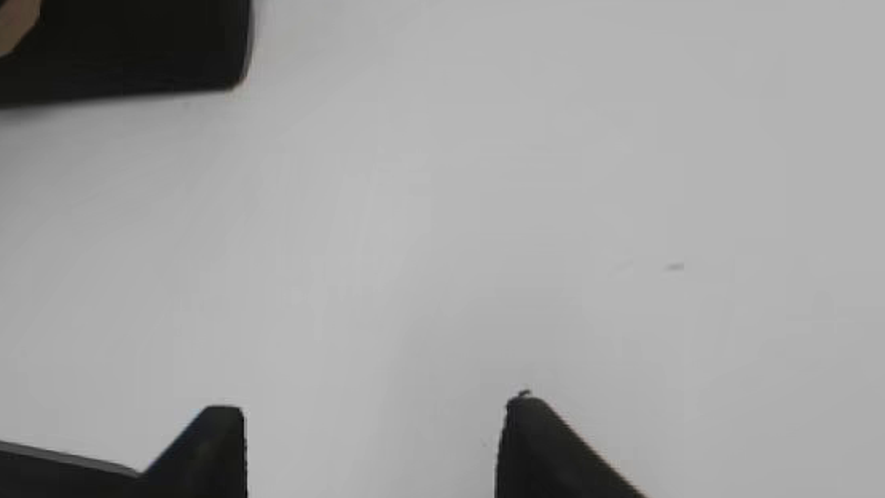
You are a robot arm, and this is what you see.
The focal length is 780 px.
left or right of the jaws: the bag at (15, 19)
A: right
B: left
B
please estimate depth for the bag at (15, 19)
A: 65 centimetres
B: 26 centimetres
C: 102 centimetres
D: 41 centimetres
D
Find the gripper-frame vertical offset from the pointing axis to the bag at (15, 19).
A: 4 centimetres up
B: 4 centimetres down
A
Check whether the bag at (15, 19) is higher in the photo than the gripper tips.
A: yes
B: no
A
